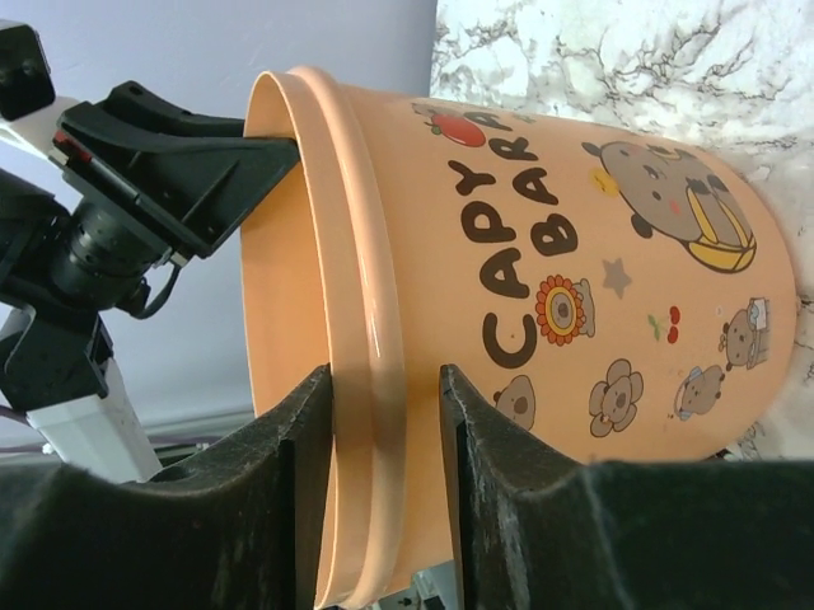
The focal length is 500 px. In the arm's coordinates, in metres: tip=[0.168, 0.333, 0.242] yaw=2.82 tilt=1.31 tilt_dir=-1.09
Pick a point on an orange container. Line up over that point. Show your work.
Orange container: pixel (598, 270)
Going straight down, the gripper lands at: (513, 360)
Error right in the picture ≈ -0.010 m (measured in the arm's xy plane; from this camera angle, the point appears right of the landing spot)
Error up in the picture ≈ 0.028 m
Picture right, in the arm's axes = (cos(yaw), sin(yaw)) = (cos(2.82), sin(2.82)) = (-0.949, 0.316)
Picture up, in the arm's axes = (-sin(yaw), cos(yaw)) = (-0.316, -0.949)
Move = error right × picture right + error up × picture up = -0.010 × (-0.949, 0.316) + 0.028 × (-0.316, -0.949) = (0.001, -0.030) m
New position = tip + move = (0.168, 0.333) + (0.001, -0.030) = (0.169, 0.303) m
Distance to move = √(0.001² + (-0.030)²) = 0.030 m
Lined up before the move (within 0.02 m)? 0.030 ≥ 0.02, so no
